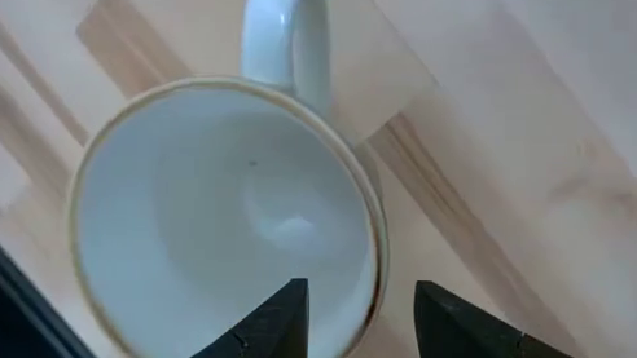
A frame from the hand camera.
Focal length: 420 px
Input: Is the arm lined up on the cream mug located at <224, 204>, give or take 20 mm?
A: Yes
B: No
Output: B: No
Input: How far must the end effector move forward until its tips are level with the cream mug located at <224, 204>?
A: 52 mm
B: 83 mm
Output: B: 83 mm
